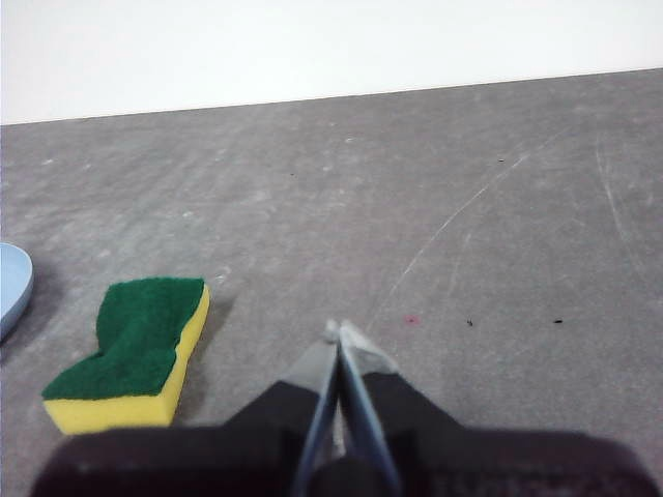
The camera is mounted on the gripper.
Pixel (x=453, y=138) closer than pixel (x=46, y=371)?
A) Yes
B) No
B

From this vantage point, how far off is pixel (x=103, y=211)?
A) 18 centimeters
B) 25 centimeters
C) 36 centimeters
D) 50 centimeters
D

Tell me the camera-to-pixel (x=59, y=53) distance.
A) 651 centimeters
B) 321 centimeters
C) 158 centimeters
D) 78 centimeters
D

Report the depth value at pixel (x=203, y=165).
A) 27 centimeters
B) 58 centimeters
B

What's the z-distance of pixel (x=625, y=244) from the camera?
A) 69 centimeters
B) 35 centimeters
B

